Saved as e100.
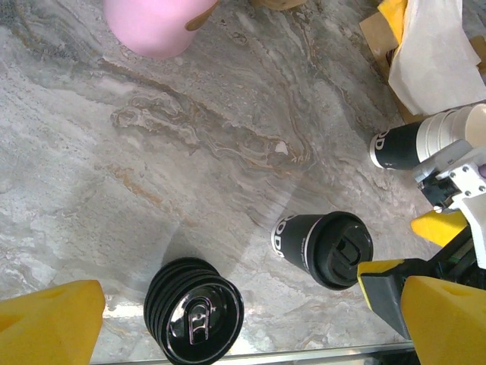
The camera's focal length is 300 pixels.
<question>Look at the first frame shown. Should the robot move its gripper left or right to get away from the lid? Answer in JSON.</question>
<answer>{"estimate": "left"}</answer>
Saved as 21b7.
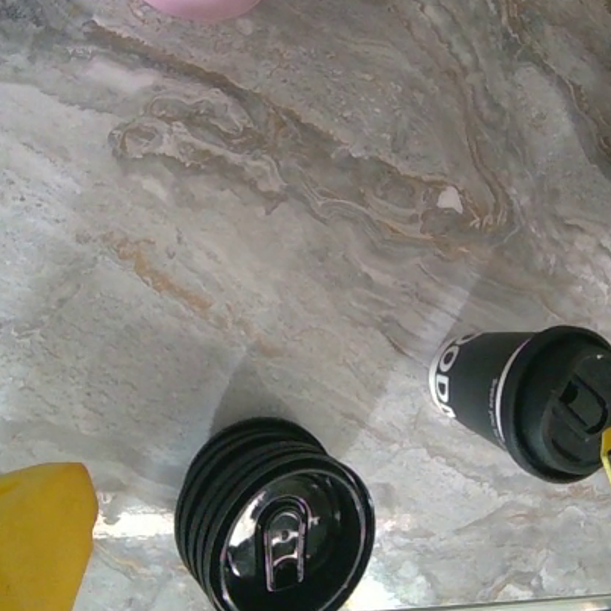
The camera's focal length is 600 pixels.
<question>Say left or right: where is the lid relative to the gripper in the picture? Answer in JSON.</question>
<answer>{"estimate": "right"}</answer>
